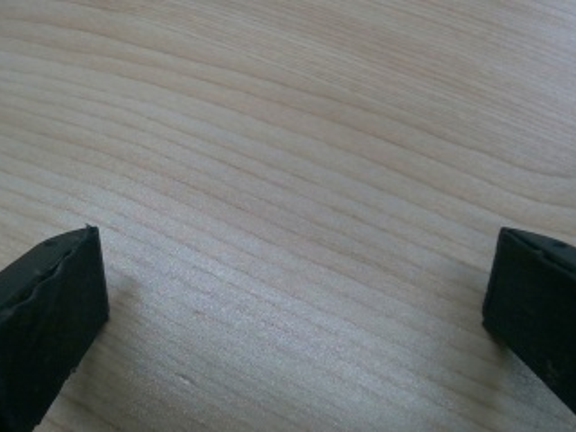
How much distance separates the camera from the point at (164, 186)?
11.1 centimeters
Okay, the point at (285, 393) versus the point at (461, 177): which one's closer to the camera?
the point at (285, 393)
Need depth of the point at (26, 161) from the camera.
11.2 centimeters
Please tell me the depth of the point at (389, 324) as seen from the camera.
9.7 centimeters
